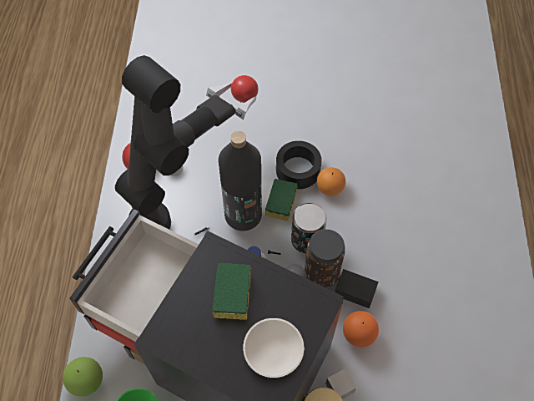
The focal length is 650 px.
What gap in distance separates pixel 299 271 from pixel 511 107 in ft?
4.881

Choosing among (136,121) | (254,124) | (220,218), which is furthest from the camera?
(254,124)

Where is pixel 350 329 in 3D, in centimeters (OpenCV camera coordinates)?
(16.9, 26.3, 132.8)

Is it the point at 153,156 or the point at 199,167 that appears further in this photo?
the point at 199,167

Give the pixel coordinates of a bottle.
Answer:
(241, 183)

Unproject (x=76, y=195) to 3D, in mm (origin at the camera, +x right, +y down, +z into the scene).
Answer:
(-673, -19, 2298)

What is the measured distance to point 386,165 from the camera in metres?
1.596

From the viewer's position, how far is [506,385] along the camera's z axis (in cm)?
133.0

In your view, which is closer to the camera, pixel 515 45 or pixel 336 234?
pixel 336 234

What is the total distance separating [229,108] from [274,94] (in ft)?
1.181

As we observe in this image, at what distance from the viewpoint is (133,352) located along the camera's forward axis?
129.3cm

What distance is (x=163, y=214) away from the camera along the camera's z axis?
1488 mm

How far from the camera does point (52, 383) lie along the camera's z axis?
1.970 metres

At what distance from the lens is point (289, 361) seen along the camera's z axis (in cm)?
107.8

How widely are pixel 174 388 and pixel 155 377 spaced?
0.044 metres

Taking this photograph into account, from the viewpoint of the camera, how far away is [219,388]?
106.2cm

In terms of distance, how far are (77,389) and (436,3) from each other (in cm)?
140.4

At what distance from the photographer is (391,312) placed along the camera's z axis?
1409 mm
